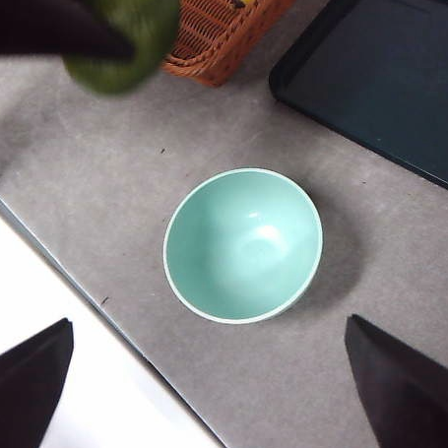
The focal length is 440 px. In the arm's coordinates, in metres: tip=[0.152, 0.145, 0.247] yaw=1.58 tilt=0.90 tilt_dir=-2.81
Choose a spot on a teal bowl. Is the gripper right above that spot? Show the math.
Teal bowl: pixel (242, 252)
Spot straight below the gripper: (328, 402)
Gap right in the picture ≈ -0.055 m
Gap up in the picture ≈ 0.117 m
Picture right, in the arm's axes = (cos(yaw), sin(yaw)) = (cos(1.58), sin(1.58)) = (-0.009, 1.000)
Picture up, in the arm's axes = (-sin(yaw), cos(yaw)) = (-1.000, -0.009)
Move = gap right · picture right + gap up · picture up = -0.055 · (-0.009, 1.000) + 0.117 · (-1.000, -0.009) = (-0.117, -0.056) m
New position = tip + move = (0.152, 0.145) + (-0.117, -0.056) = (0.035, 0.089) m
Distance to move = √((-0.117)² + (-0.056)²) = 0.130 m
Lined up (within 0.02 m)? 0.130 ≥ 0.02, so no
